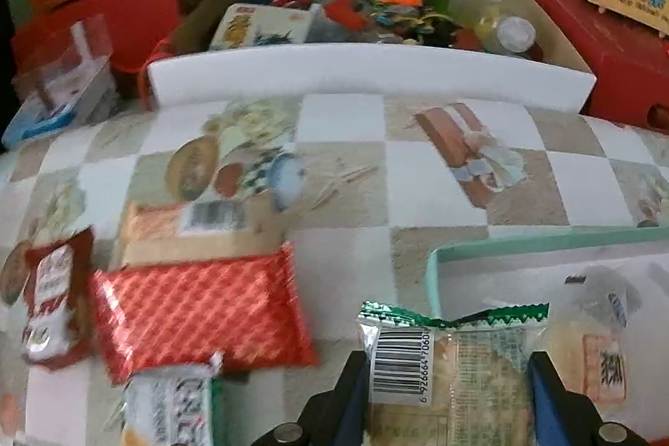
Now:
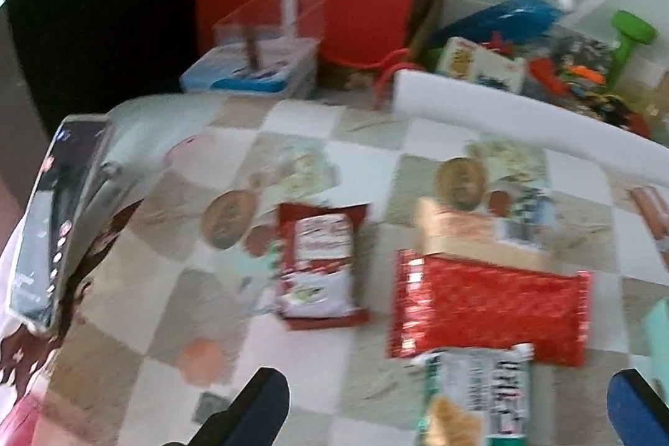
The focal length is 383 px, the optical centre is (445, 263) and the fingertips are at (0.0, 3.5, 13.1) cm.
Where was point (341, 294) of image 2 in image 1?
[59, 331]
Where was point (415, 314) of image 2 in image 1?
[116, 337]
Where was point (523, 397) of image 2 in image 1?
[206, 421]
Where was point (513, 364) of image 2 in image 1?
[197, 383]
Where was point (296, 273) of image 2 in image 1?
[33, 318]
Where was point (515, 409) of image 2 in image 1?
[200, 438]
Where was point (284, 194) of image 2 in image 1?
[48, 235]
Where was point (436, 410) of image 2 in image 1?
[125, 445]
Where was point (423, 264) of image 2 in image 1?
[110, 282]
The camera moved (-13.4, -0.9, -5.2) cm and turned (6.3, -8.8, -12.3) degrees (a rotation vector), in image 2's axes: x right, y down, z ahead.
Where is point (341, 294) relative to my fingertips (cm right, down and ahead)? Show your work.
In image 1: (59, 331)
Lens distortion: too large to triangulate
Depth by eye ≈ 20.1 cm
Right of the camera = (x − centre x) × depth ÷ focal length = (341 − 445) × 20.1 ÷ 383 = -5.5 cm
Down from the camera = (y − centre y) × depth ÷ focal length = (294 − 263) × 20.1 ÷ 383 = 1.6 cm
Offset = (right, down, depth) − fingertips = (-5.5, 1.6, 20.1) − (0.0, 3.5, 13.1) = (-5.5, -1.9, 7.0) cm
Between the fingers? no
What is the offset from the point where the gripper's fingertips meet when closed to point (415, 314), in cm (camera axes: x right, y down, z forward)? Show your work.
In image 1: (116, 337)
Lens distortion: too large to triangulate
Depth by eye ≈ 21.0 cm
Right of the camera = (x − centre x) × depth ÷ focal length = (415 − 445) × 21.0 ÷ 383 = -1.6 cm
Down from the camera = (y − centre y) × depth ÷ focal length = (314 − 263) × 21.0 ÷ 383 = 2.8 cm
Offset = (right, down, depth) − fingertips = (-1.6, 2.8, 21.0) − (0.0, 3.5, 13.1) = (-1.6, -0.7, 7.9) cm
Between the fingers? no
